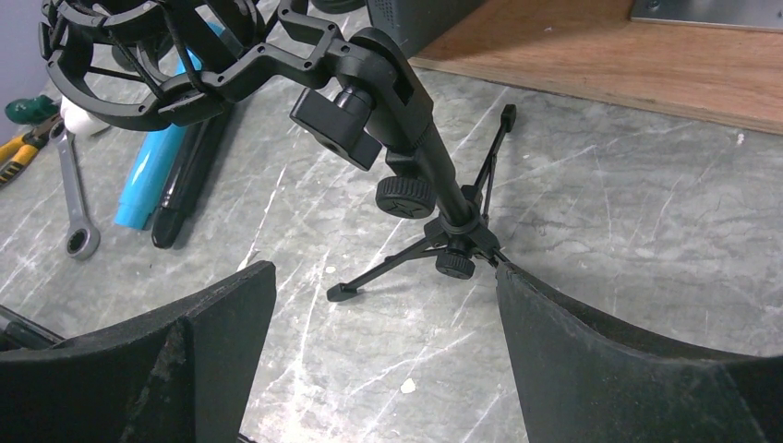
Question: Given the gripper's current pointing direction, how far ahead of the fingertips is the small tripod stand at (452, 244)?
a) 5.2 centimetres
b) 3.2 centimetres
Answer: a

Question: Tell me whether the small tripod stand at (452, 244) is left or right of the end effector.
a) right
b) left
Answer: a

